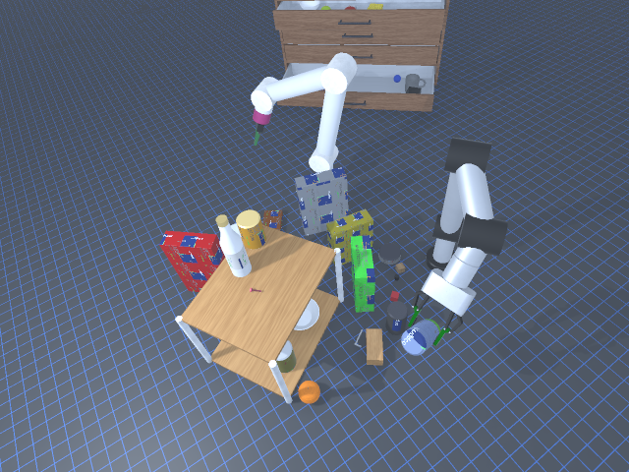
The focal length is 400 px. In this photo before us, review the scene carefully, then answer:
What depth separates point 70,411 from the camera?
1310 mm

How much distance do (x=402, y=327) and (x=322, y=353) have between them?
27.8 cm

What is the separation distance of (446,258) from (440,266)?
0.131 feet

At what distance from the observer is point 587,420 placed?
1157 mm

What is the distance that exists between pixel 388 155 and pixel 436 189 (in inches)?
12.02

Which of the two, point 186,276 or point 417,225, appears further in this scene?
point 417,225

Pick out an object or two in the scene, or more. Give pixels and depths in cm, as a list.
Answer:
- jar [420,336]: 102.0 cm
- can [389,254]: 154.1 cm

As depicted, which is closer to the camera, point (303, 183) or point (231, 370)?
point (231, 370)

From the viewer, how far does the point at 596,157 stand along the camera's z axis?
1.811 metres

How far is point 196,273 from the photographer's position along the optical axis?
4.744 ft

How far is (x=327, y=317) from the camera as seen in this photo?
142.5 cm

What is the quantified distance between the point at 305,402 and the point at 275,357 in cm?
27.5

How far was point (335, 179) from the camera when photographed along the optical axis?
148.0 cm

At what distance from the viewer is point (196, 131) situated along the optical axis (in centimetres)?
221.9

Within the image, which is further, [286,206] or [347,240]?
[286,206]

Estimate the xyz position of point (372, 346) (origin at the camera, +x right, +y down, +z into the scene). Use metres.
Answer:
(0.189, 0.357, 1.308)

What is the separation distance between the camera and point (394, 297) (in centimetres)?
143.3

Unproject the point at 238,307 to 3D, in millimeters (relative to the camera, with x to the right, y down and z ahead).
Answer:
(-216, 202, 1150)
